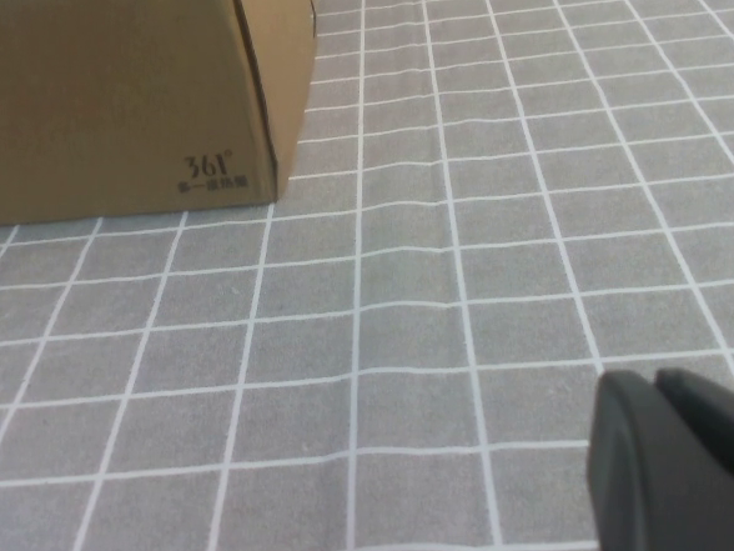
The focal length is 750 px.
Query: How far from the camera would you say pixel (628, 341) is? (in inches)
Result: Looks like 12.0 inches.
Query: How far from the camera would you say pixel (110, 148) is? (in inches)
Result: Looks like 15.1 inches.
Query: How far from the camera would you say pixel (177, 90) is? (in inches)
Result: Looks like 14.2 inches.
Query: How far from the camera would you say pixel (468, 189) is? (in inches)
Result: Looks like 15.6 inches.
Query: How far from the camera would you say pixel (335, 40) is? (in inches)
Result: Looks like 22.2 inches.
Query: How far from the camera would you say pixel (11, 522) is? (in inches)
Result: Looks like 10.6 inches.
